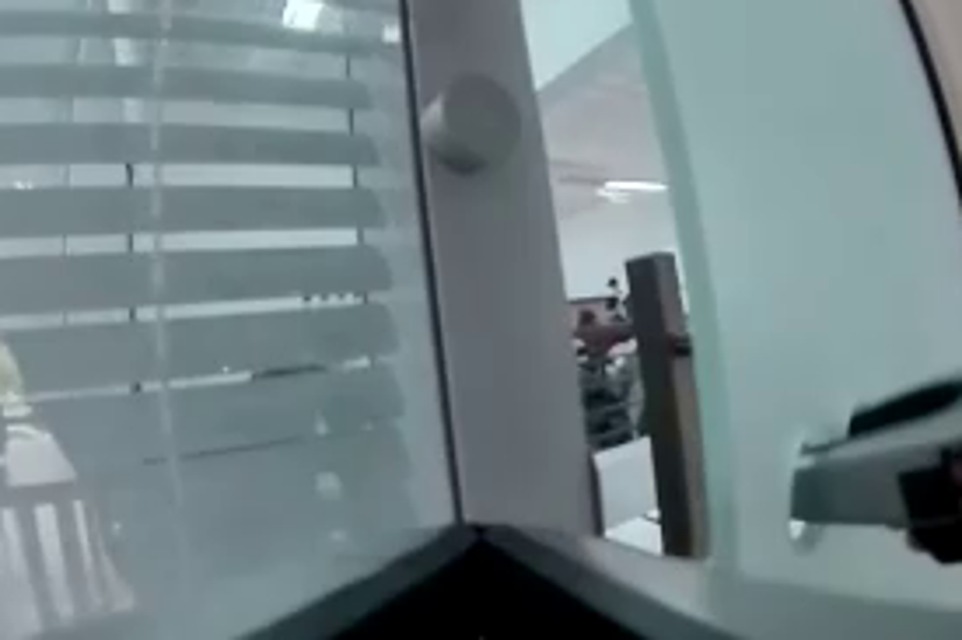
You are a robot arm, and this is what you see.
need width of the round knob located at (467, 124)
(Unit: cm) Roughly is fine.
3 centimeters

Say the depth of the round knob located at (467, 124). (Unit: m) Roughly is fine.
0.15 meters

